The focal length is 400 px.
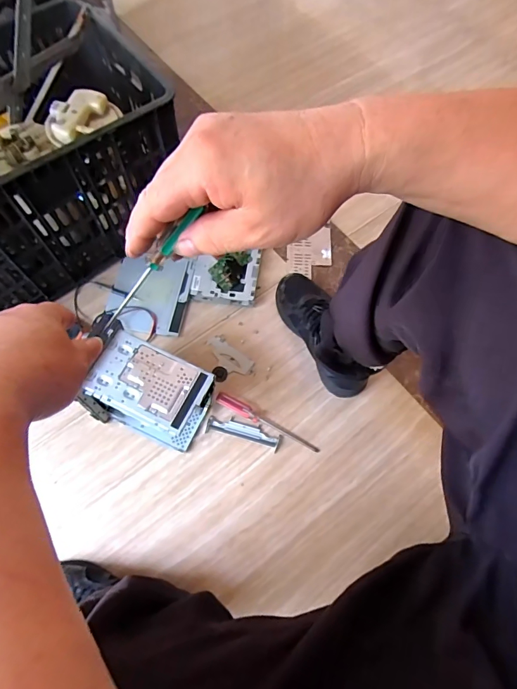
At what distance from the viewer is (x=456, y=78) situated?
1175 mm

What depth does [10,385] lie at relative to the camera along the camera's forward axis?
0.199 meters

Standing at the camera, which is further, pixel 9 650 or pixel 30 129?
pixel 30 129

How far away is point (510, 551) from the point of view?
0.331 meters

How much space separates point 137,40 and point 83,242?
0.754 m

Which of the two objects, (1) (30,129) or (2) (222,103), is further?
(2) (222,103)

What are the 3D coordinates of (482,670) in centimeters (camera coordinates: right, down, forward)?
(15.7, 22.8, 27.9)

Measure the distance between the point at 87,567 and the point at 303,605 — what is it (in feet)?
1.101

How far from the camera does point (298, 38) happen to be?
3.801 ft

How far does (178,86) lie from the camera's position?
107.9 centimetres

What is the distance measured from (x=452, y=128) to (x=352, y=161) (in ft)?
0.175

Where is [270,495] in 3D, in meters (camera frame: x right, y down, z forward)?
(0.021, 0.256, 0.676)

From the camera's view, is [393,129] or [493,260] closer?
[393,129]

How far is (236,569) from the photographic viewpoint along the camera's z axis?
63.8 cm

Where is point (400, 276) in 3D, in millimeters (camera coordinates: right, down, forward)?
(137, -66, 384)

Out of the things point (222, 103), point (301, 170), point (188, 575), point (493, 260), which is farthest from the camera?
point (222, 103)

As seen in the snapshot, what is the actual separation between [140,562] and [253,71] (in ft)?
3.983

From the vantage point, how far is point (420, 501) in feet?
2.250

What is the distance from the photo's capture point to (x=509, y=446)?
0.339 meters

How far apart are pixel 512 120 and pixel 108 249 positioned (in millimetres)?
762

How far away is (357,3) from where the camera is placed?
1.149 metres

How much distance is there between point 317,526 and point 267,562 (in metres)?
0.099

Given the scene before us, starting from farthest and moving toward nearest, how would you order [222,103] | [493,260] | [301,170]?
[222,103] → [493,260] → [301,170]
